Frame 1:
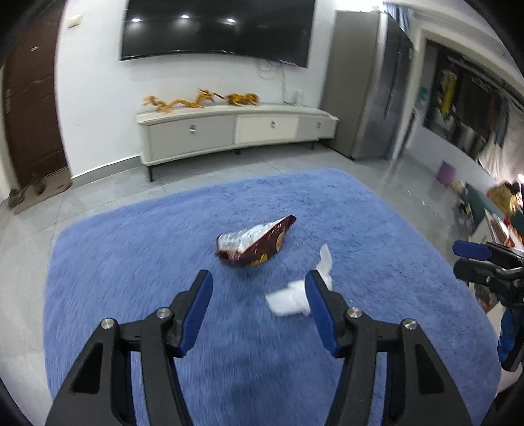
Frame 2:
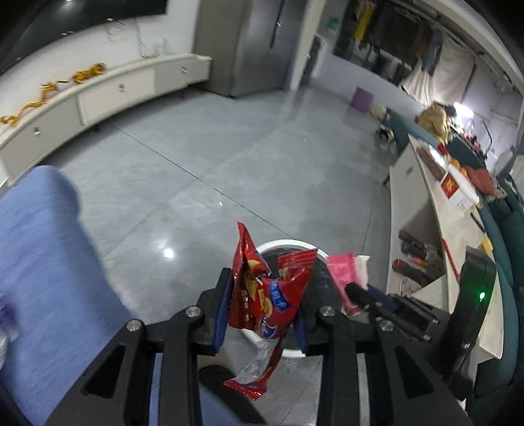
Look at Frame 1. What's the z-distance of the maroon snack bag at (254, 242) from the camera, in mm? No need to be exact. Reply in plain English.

The maroon snack bag at (254, 242) appears at a camera distance of 196 mm.

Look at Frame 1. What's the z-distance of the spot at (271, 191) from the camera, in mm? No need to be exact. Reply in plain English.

The depth at the spot at (271, 191) is 321 mm.

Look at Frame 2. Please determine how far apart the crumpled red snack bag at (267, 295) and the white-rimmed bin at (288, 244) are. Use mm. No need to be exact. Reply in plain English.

The crumpled red snack bag at (267, 295) and the white-rimmed bin at (288, 244) are 358 mm apart.

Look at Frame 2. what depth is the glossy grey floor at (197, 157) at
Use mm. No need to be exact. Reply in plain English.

The glossy grey floor at (197, 157) is at a depth of 958 mm.

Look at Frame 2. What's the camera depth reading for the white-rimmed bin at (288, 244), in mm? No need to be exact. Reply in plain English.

The distance from the camera to the white-rimmed bin at (288, 244) is 435 mm.

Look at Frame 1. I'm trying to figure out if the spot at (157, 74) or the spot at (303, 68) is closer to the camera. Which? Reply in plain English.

When the spot at (157, 74) and the spot at (303, 68) are compared by distance to the camera, the closer is the spot at (157, 74).

